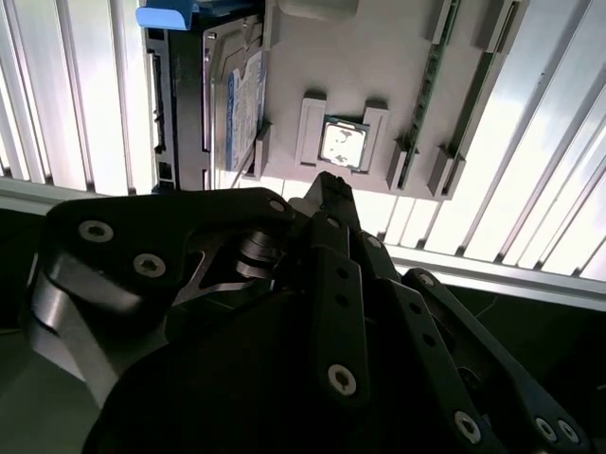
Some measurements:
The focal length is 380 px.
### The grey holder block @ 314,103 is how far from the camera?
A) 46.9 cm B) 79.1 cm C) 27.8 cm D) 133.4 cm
C

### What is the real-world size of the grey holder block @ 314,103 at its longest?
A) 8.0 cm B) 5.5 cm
B

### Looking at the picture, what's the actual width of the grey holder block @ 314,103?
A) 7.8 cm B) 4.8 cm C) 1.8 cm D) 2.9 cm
C

